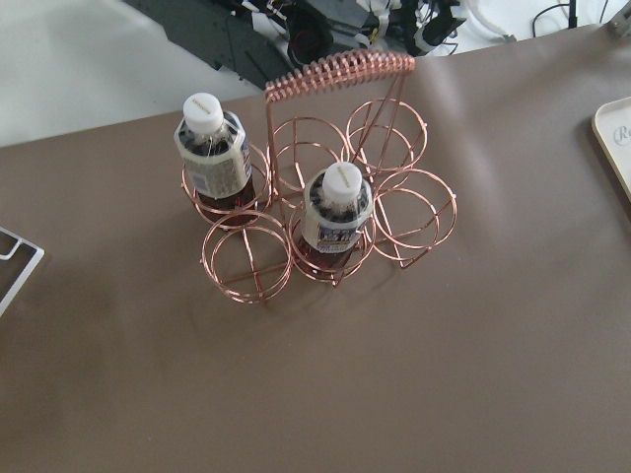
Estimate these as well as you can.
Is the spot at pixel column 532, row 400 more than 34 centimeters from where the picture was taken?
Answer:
Yes.
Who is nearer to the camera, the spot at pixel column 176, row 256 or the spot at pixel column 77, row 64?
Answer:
spot at pixel column 176, row 256
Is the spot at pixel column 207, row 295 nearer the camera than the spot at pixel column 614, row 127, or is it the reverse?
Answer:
spot at pixel column 207, row 295
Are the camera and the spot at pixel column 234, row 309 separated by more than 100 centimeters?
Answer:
No.
